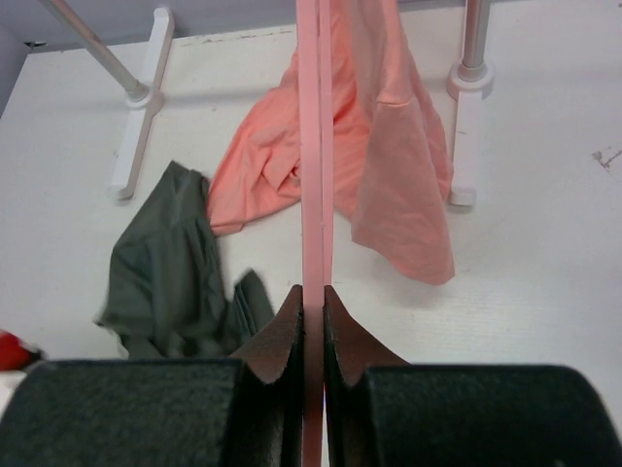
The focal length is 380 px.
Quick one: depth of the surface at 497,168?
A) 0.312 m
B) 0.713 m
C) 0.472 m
C
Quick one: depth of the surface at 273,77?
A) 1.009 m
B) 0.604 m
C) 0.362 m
B
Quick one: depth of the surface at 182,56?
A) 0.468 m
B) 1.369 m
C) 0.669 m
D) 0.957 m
C
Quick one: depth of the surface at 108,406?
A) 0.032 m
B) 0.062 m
A
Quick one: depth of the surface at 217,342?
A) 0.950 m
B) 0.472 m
B
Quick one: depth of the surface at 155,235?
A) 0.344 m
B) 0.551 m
B
